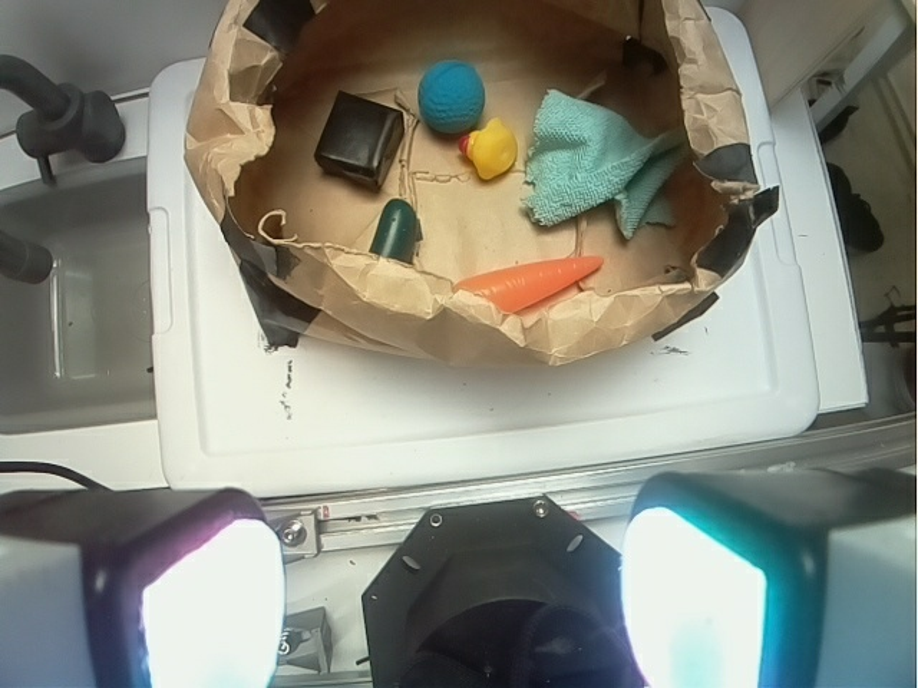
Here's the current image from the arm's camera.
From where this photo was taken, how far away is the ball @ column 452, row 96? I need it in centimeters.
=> The ball @ column 452, row 96 sits about 27 cm away.
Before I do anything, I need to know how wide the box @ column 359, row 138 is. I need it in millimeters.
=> 46 mm, roughly.
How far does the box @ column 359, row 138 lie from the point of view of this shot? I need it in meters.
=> Maybe 0.28 m.
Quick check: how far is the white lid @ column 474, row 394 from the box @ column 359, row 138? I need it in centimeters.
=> About 17 cm, straight-line.
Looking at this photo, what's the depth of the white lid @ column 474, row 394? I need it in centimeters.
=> That's 30 cm.
